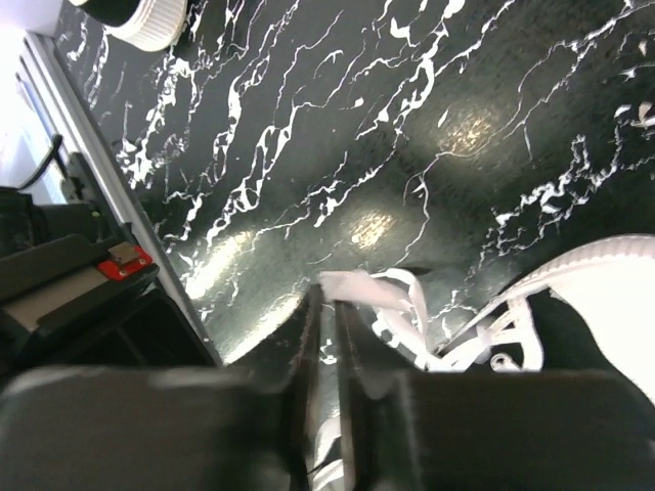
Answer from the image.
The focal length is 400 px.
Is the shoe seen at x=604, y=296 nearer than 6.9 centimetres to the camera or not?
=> no
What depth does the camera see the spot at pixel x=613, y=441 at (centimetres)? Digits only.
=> 3.1
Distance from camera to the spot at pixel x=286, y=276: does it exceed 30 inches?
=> no
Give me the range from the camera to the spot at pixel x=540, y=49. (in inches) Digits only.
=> 7.8
